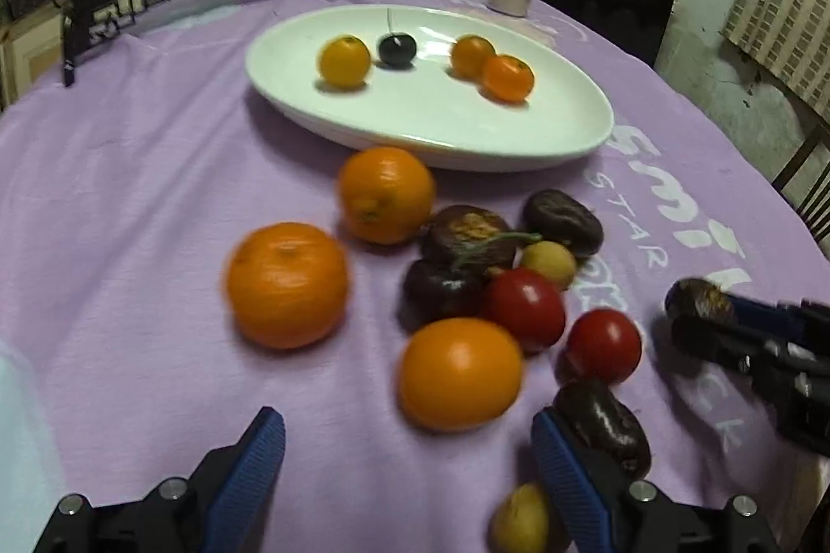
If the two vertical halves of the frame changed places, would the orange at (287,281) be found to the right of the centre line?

yes

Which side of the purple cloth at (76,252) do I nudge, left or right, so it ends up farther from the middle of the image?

right

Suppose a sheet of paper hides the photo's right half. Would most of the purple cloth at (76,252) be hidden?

no

